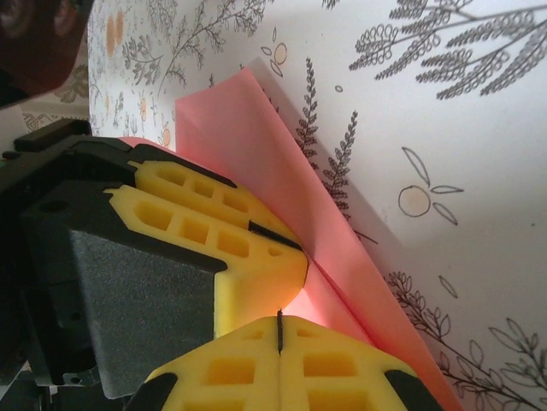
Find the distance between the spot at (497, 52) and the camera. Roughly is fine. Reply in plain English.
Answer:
It's about 7 cm away.
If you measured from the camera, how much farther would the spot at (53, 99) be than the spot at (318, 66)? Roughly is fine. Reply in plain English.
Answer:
The spot at (53, 99) is 39 cm farther back.
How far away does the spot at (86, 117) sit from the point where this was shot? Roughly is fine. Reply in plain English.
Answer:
It's 52 cm away.
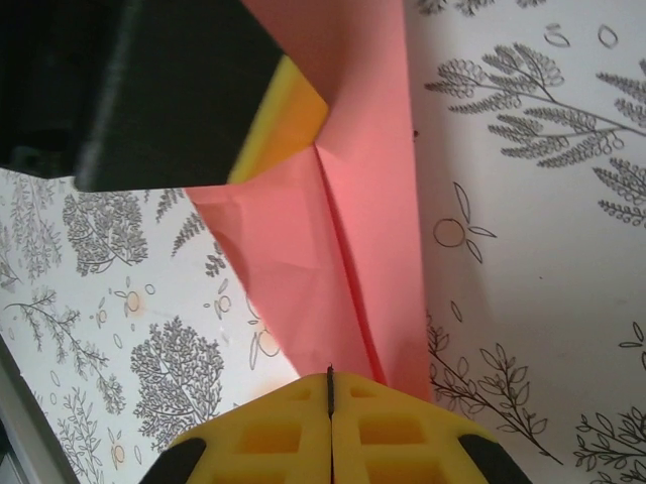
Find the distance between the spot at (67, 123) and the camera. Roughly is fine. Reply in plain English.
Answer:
It's about 9 cm away.
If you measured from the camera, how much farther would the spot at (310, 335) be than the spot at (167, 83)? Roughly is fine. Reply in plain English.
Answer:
The spot at (310, 335) is 5 cm farther back.
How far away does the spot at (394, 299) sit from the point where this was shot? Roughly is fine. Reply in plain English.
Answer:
It's 11 cm away.
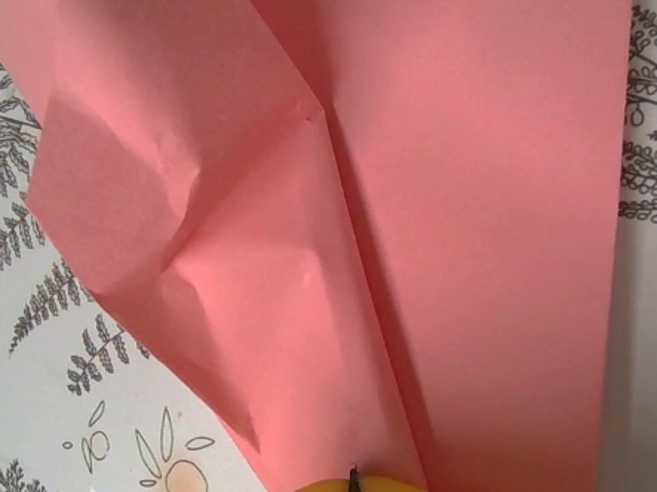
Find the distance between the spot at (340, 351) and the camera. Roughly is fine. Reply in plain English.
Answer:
It's about 9 cm away.
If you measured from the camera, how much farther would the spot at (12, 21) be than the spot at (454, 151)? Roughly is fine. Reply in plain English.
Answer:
The spot at (12, 21) is 5 cm farther back.
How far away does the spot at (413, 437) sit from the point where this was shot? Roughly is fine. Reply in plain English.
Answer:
It's 9 cm away.
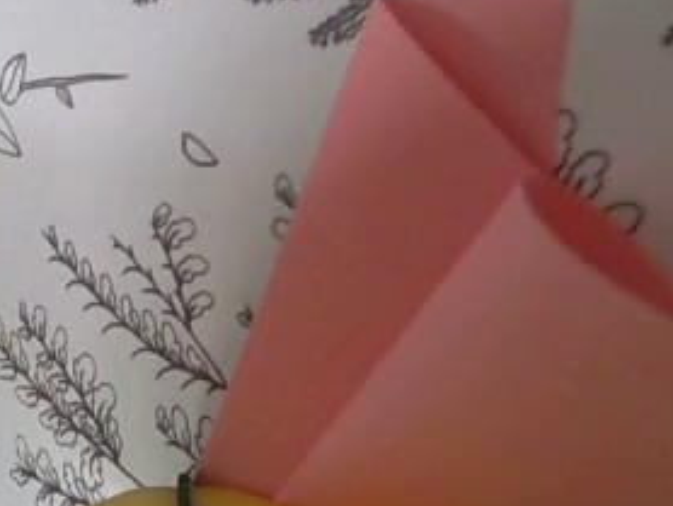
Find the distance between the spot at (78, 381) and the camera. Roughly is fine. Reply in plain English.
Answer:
It's about 10 cm away.
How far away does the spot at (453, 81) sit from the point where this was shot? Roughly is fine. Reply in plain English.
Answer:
It's 7 cm away.
